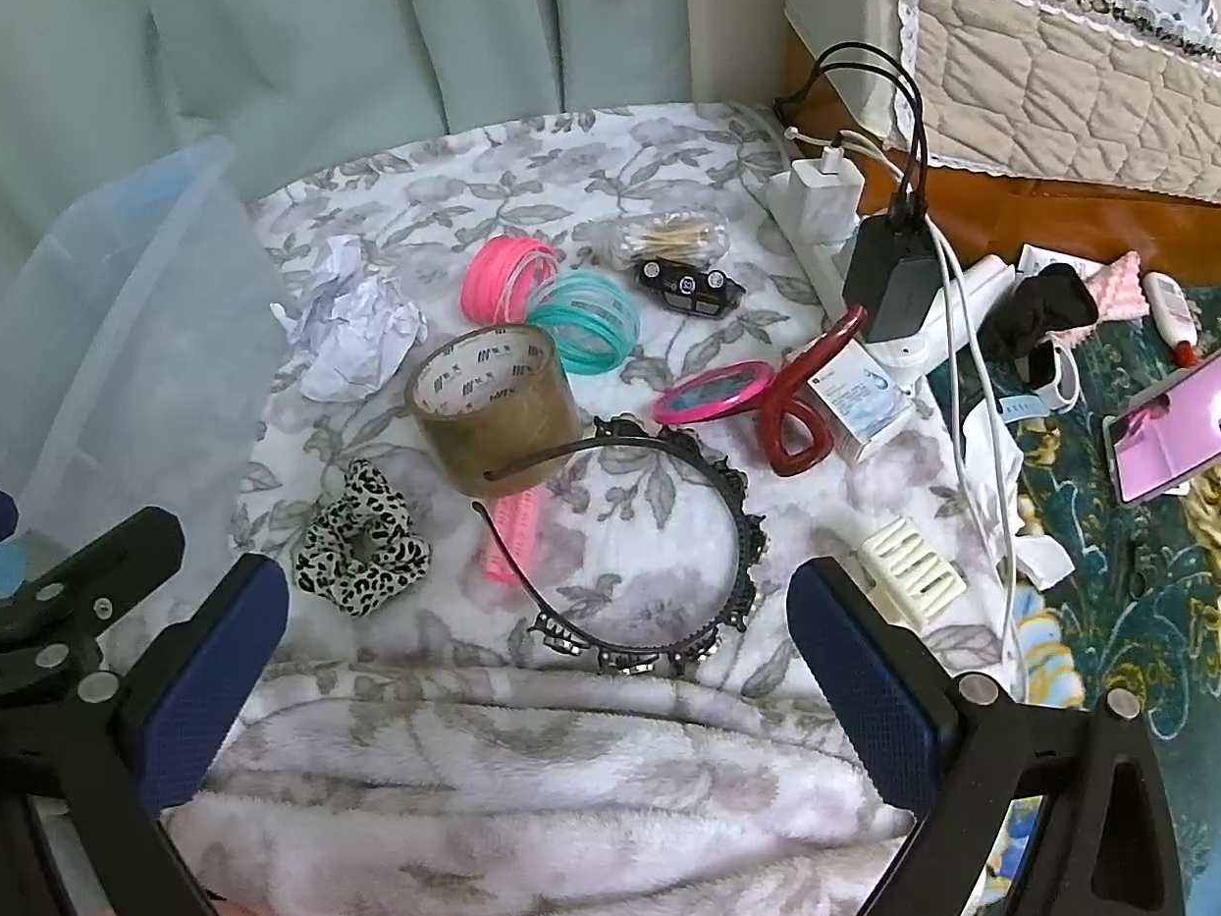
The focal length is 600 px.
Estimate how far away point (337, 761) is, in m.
0.205
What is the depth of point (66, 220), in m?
0.379
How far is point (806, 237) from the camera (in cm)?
35.3
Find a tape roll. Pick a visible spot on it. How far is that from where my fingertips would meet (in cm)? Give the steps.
Where the fingertips would meet: pixel (537, 547), depth ~ 12.9 cm
Tape roll: pixel (518, 409), depth ~ 28.5 cm
Ahead = object depth - fingertip depth = 28.5 - 12.9 = 15.6 cm
Right of the fingertips ~ -0.7 cm
Down from the fingertips ~ -2.3 cm
Total distance = sqrt(ahead**2 + right**2 + down**2) = sqrt(15.6**2 + (-0.7)**2 + (-2.3)**2) = 15.8 cm
